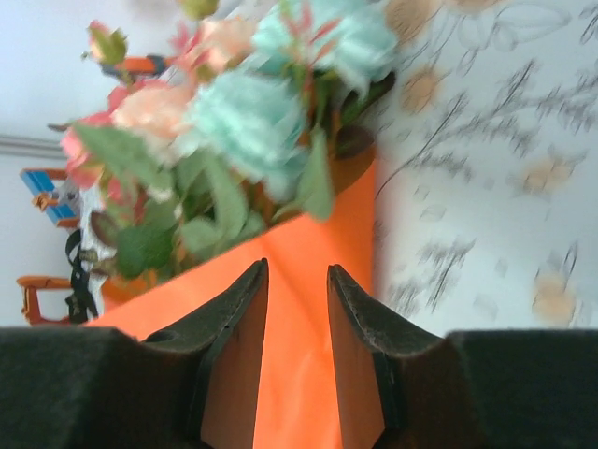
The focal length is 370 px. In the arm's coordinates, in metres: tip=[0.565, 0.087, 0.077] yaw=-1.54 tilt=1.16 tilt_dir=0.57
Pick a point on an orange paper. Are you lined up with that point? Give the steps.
Orange paper: at (346, 236)
Going straight down, the gripper lands at: (385, 263)
Gap right in the picture ≈ -0.008 m
Gap up in the picture ≈ 0.013 m
Picture right, in the arm's axes = (cos(yaw), sin(yaw)) = (cos(-1.54), sin(-1.54)) = (0.031, -1.000)
Picture up, in the arm's axes = (-sin(yaw), cos(yaw)) = (1.000, 0.031)
Move = gap right × picture right + gap up × picture up = -0.008 × (0.031, -1.000) + 0.013 × (1.000, 0.031) = (0.013, 0.008) m
Target = tip + move = (0.565, 0.087) + (0.013, 0.008) = (0.578, 0.095) m
Length of the move = √(0.013² + 0.008²) = 0.015 m
Lined up (within 0.02 m)? 0.015 < 0.02, so yes
